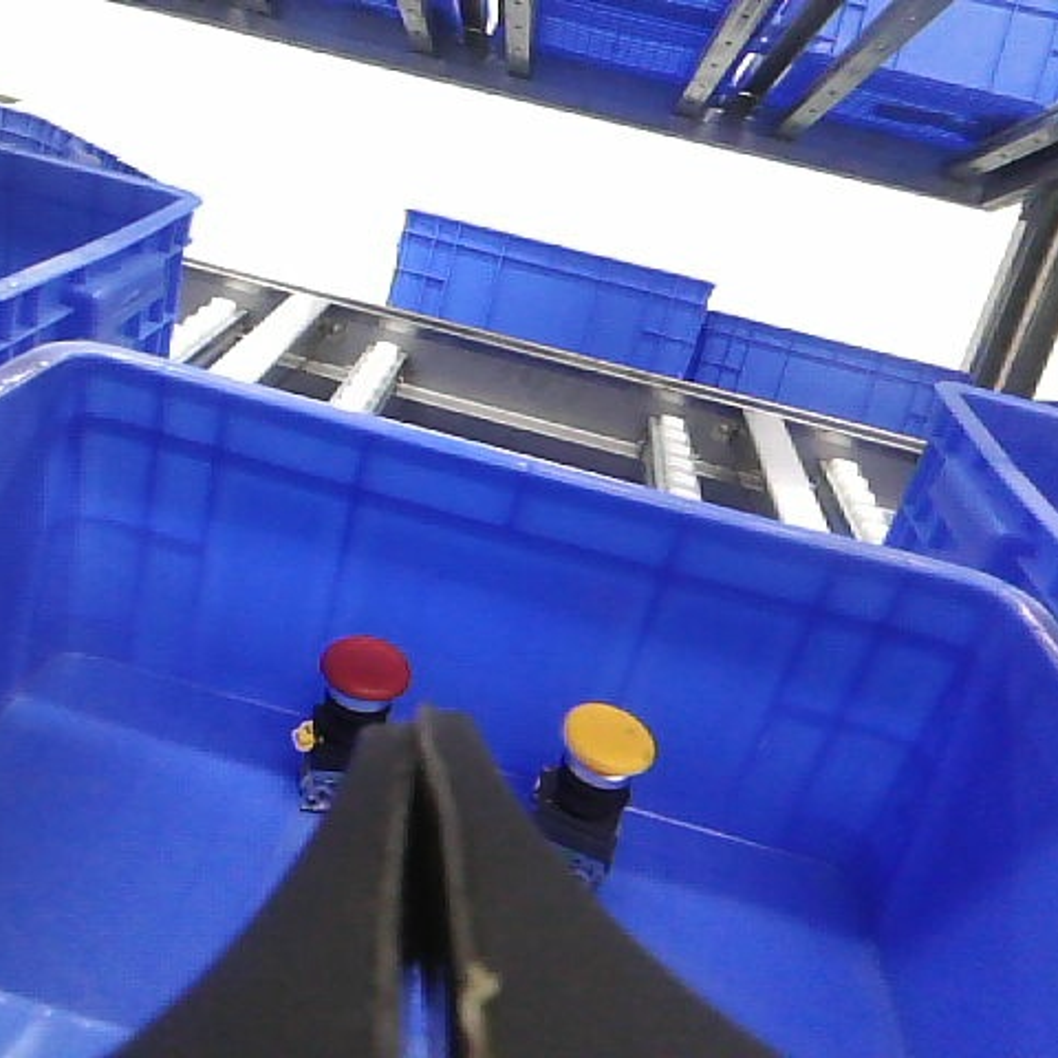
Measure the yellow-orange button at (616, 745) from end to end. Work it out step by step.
True size ≈ 3.7 cm
Opposite edges: (565, 719), (652, 763)
Size in the image = √((652 − 565)² + (763 − 719)²) = 97 px
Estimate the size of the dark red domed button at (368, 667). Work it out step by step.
True size ≈ 3.7 cm
Opposite edges: (320, 667), (408, 667)
Size in the image = 408 − 320 = 88 px
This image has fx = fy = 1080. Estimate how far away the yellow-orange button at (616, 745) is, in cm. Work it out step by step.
Depth = focal length × true size / size in the image = 1080 × 3.7 / 97 = 41.2 cm
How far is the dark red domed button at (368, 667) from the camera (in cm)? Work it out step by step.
Depth = focal length × true size / size in the image = 1080 × 3.7 / 88 = 45.4 cm
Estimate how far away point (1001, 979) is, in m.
0.377
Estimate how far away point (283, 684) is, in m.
0.523
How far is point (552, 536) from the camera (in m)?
0.466
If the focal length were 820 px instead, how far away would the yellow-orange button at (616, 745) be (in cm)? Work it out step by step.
Depth = focal length × true size / size in the image = 820 × 3.7 / 97 = 31.3 cm
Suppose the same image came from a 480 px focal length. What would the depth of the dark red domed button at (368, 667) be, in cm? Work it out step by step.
Depth = focal length × true size / size in the image = 480 × 3.7 / 88 = 20.2 cm
